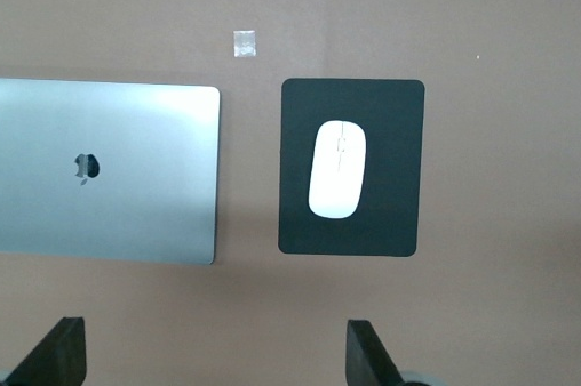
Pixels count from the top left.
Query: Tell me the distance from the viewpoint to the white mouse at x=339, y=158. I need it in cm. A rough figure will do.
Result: 52 centimetres.
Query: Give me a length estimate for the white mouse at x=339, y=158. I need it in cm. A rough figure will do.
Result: 12 centimetres.
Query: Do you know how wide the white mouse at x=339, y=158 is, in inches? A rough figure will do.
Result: 2 inches.
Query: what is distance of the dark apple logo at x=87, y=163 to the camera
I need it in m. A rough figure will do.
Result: 0.52 metres.
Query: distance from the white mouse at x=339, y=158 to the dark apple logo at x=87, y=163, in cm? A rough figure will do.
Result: 30 centimetres.
